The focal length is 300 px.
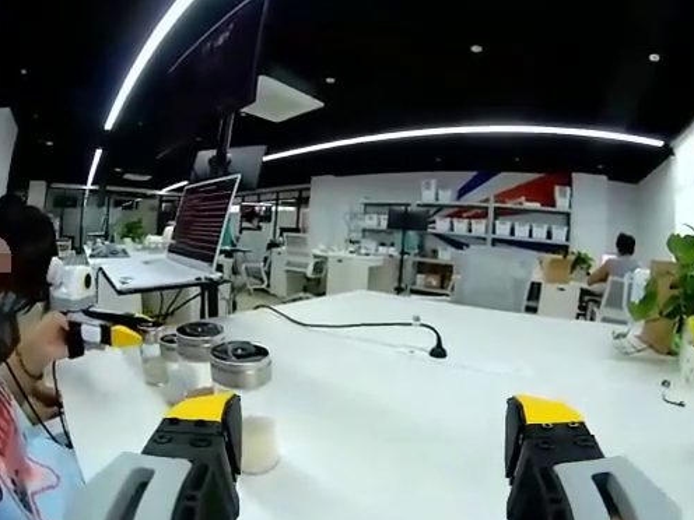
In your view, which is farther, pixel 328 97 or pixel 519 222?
pixel 519 222

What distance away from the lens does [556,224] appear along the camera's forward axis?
159.06 inches

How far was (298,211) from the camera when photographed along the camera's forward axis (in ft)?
19.022

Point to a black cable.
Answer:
(350, 325)

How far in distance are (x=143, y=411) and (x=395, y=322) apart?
0.673m

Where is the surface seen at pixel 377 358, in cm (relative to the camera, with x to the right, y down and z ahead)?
(5.6, 18.9, 54.1)

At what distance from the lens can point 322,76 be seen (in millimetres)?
2642

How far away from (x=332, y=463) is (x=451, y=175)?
5.564 m

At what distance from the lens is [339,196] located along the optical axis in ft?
18.817

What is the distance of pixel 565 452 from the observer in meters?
0.054

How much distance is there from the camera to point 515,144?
4044 mm

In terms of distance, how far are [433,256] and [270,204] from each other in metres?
3.375

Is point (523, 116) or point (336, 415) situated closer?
point (336, 415)

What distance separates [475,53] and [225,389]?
2.948 m

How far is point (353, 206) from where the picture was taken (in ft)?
18.603

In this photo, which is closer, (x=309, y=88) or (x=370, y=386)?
(x=370, y=386)

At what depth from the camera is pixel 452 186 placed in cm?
512.6

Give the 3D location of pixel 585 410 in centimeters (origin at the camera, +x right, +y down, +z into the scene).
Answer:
(34.9, 22.7, 28.6)
